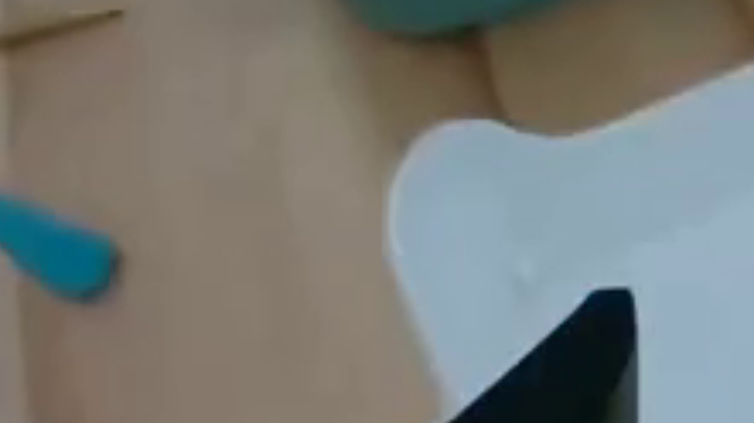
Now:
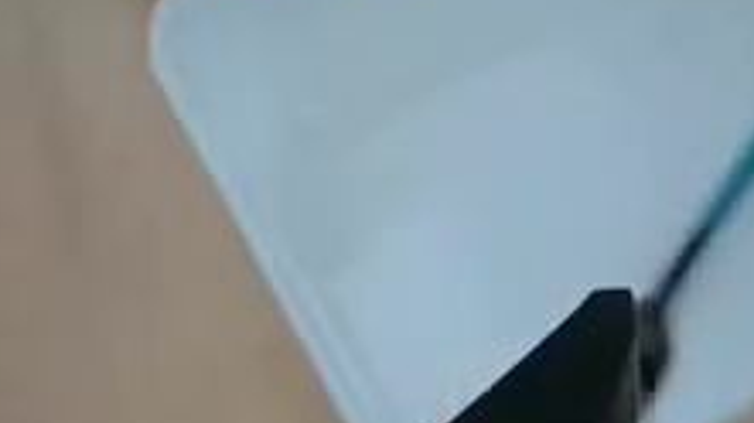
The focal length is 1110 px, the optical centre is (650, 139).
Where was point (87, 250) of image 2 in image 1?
[295, 377]
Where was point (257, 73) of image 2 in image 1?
[482, 232]
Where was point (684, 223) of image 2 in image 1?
out of view
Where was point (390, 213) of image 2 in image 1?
hidden
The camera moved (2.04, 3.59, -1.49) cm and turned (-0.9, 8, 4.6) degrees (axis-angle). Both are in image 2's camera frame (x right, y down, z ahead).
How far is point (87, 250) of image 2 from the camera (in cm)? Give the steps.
Same point in image 1: (295, 377)
Lens distortion: small
With the camera's turn undone = (295, 377) rotated by (0.9, -8, -4.6) degrees = (138, 407)
Disparity in y = 407 − 250 = 157 px
Pixels from centre = 407 − 139 = 268 px
Depth = (focal length × move down − pixels from centre × move ahead) / disparity = (1110 × 3.59 − 268 × (-1.49)) / 157 = (3984.9 − (-399.32)) / 157 = 4384.22 / 157 = 27.9 cm
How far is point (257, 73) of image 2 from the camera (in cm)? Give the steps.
Same point in image 1: (482, 232)
Lens distortion: small
With the camera's turn undone = (482, 232) rotated by (0.9, -8, -4.6) degrees = (327, 237)
Disparity in y = 237 − 73 = 164 px
Pixels from centre = 237 − 139 = 98 px
Depth = (focal length × move down − pixels from centre × move ahead) / disparity = (1110 × 3.59 − 98 × (-1.49)) / 164 = (3984.9 − (-146.02)) / 164 = 4130.92 / 164 = 25.2 cm
